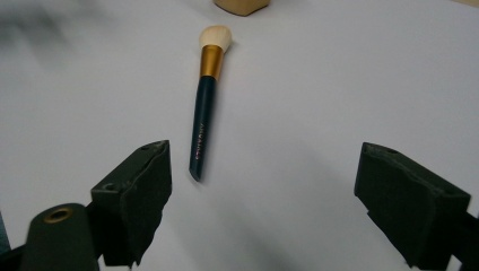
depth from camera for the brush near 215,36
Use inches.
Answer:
About 9.9 inches
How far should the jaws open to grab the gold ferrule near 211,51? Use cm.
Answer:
About 2.0 centimeters
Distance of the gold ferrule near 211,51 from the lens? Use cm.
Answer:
About 24.2 centimeters
